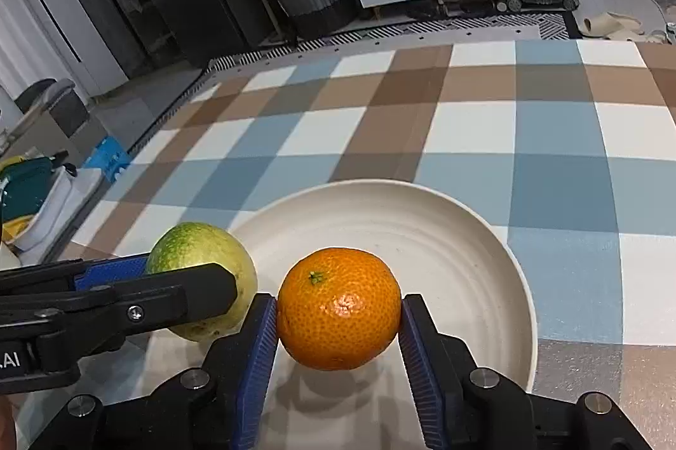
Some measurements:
Q: To keep a tool well away from the orange seen at (338,302), on which side of the large yellow-green fruit seen at (186,245) should it wait, left or right in the image?
A. left B. right
A: A
Q: With sorted(objs, key=lambda o: -o.x), would the large yellow-green fruit seen at (186,245) appear after or before a detection at the image's centre column?
A. after B. before
A: A
